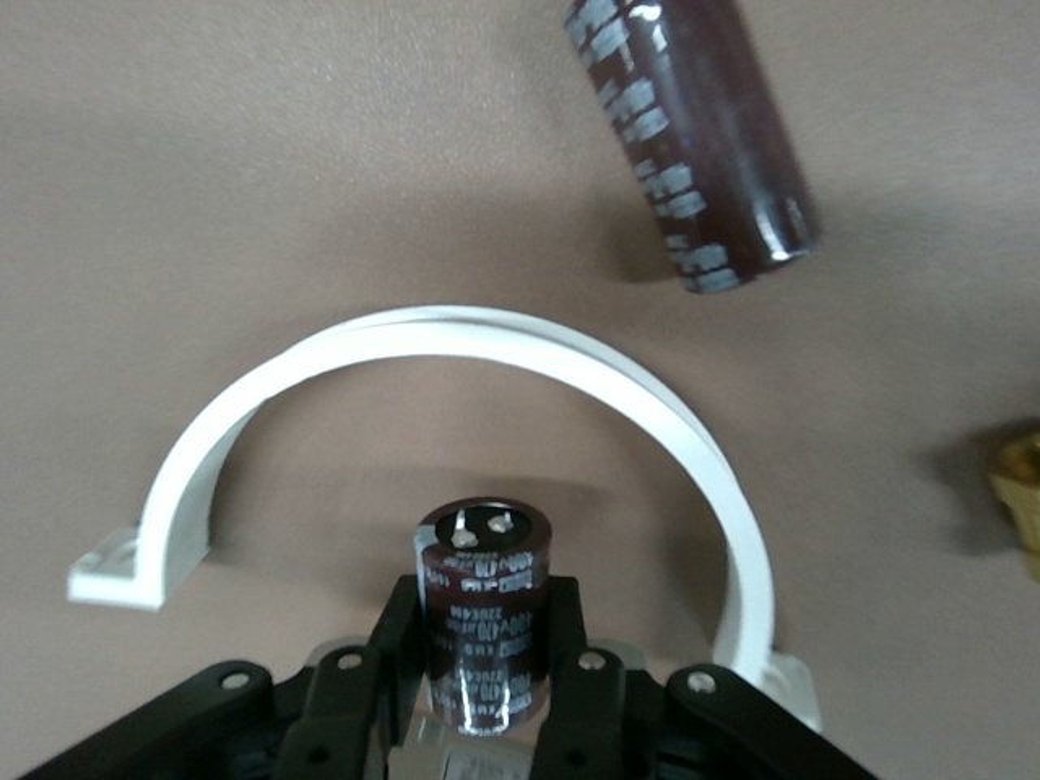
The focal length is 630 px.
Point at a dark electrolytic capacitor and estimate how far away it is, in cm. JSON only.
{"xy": [676, 73], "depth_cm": 11.6}
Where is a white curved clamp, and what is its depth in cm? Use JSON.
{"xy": [135, 569], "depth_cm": 16.2}
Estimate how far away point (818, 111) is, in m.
0.14
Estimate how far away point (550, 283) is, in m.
0.15
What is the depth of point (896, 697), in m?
0.18
